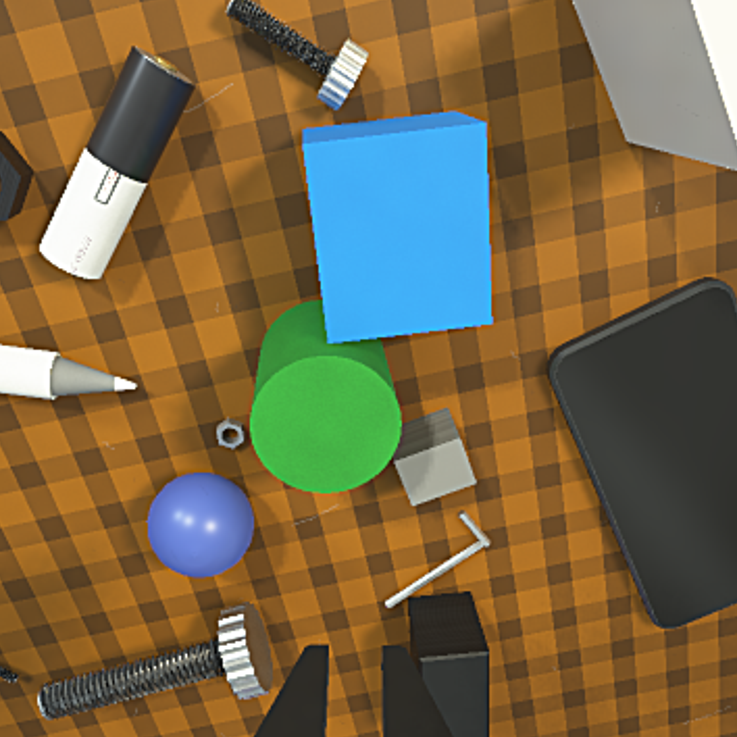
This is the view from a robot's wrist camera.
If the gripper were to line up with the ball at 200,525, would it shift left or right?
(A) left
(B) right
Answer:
(A)
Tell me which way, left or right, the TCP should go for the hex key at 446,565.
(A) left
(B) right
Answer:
(B)
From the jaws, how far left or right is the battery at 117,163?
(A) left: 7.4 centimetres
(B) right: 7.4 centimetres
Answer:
(A)
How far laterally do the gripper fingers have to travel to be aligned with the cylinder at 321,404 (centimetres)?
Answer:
Left: 1.1 centimetres
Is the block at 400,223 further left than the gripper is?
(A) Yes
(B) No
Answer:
(B)
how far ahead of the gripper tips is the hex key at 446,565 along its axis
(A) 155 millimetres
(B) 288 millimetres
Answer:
(A)
